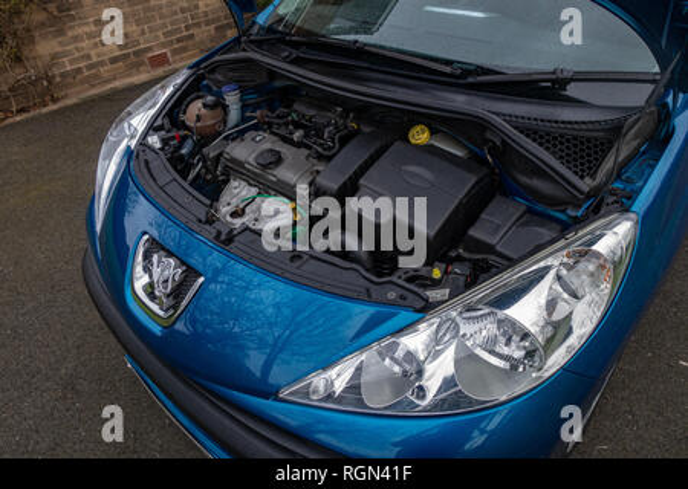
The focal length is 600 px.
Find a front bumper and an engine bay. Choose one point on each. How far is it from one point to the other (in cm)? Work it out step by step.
Front bumper: pixel (196, 399), depth ≈ 124.0 cm
Engine bay: pixel (344, 167), depth ≈ 144.7 cm
Gap in the image plane ≈ 59.0 cm
Depth gap = 144.7 − 124.0 = 20.7 cm
Distance = √(gap in the image plane² + depth gap²) = √(59.0² + 20.7²) = 62.5 cm
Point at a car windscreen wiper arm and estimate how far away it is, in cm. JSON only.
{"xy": [376, 51], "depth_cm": 149.0}
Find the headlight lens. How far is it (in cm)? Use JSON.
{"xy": [485, 333], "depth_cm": 112.2}
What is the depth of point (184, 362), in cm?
125.1
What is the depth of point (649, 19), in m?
1.283
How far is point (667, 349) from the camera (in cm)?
164.8
